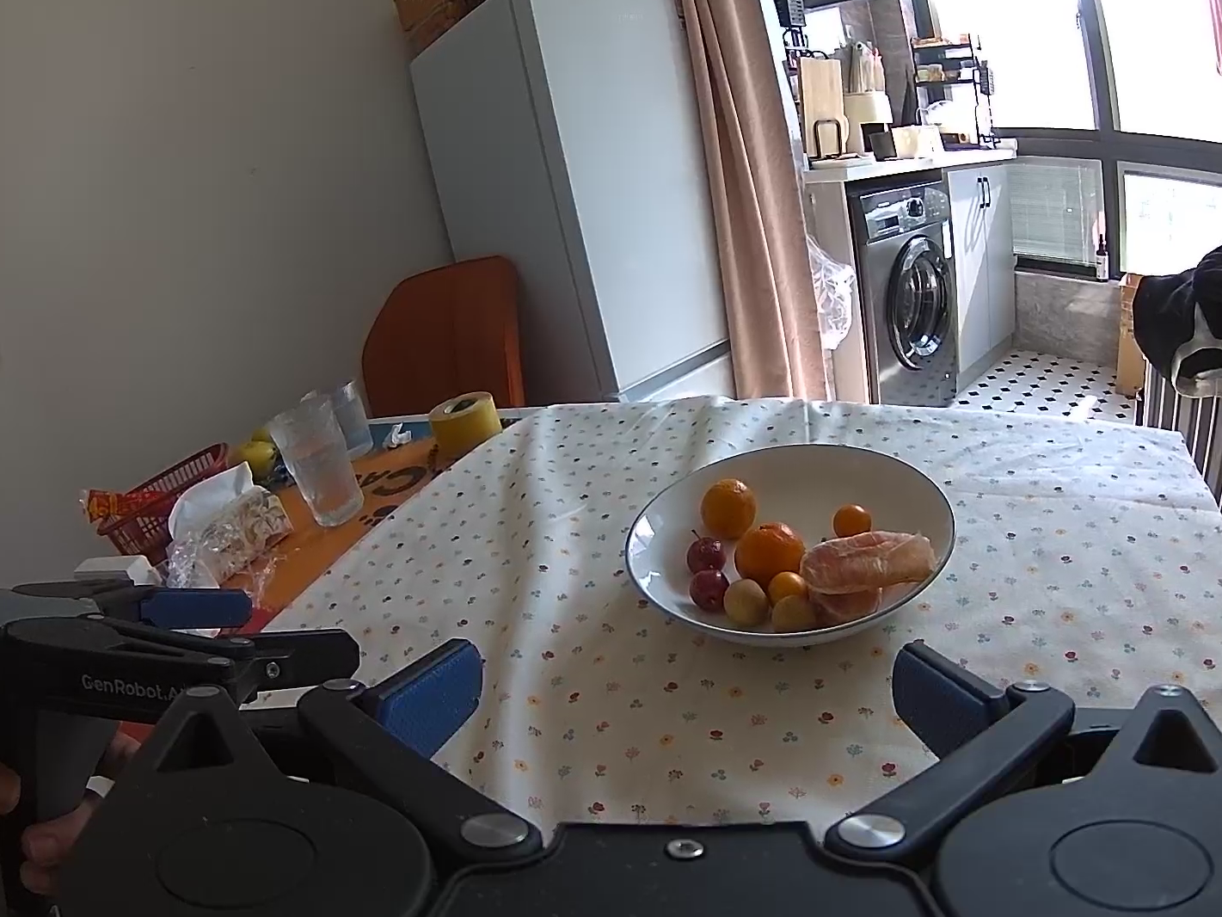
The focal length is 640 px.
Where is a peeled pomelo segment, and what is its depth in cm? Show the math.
Location: (878, 558)
Endpoints: (799, 572), (932, 550)
Apparent size = √((932 - 799)² + (572 - 550)²) = 135 px
Physical size ≈ 7.4 cm
Distance = focal length × physical size / apparent size = 640 × 7.4 / 135 = 35.1 cm
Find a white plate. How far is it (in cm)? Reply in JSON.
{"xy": [796, 484], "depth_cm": 47.1}
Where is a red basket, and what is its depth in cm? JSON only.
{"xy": [138, 534], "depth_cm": 58.3}
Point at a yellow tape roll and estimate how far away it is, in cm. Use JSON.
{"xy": [462, 422], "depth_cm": 68.8}
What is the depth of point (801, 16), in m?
1.42
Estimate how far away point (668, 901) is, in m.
0.05
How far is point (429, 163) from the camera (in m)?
1.32
